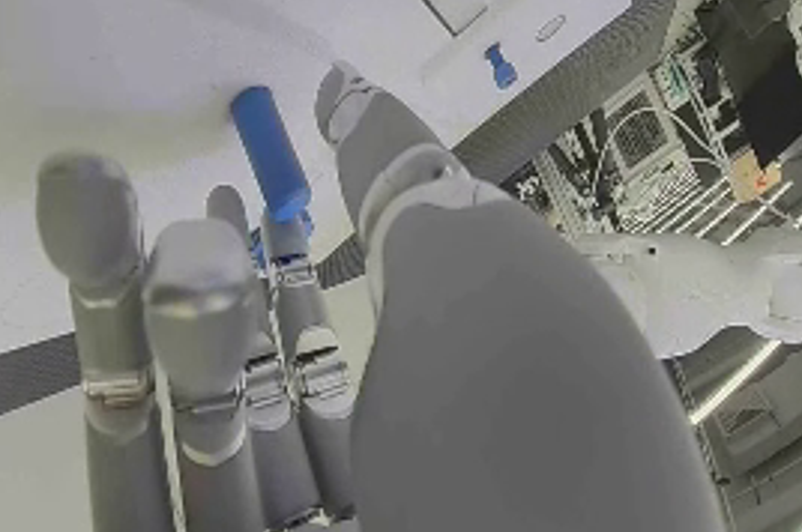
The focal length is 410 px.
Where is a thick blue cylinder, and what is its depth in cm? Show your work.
Location: (285, 189)
Edges: (245, 89), (296, 217)
Size in pixels = √((296 - 245)² + (217 - 89)²) = 138 px
Actual size ≈ 4.3 cm
Depth = focal length · actual size / size in pixels = 410 · 4.3 / 138 = 12.8 cm
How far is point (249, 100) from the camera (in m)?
0.132
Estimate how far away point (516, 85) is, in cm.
29.2
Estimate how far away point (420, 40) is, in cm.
17.4
